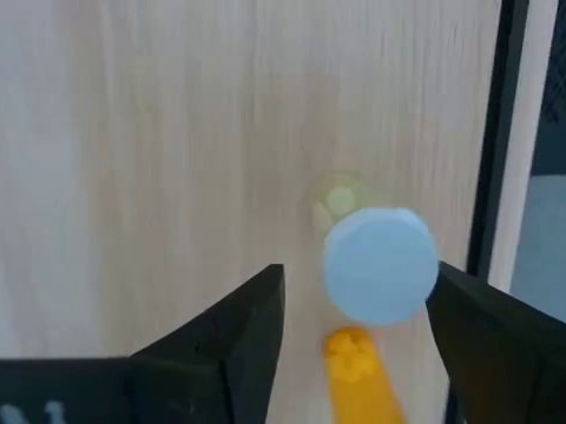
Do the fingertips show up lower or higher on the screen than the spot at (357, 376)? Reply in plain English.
The fingertips are higher in the photo.
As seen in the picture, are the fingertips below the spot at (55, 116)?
Yes.
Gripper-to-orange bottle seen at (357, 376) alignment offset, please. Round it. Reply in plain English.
0cm right and 5cm down.
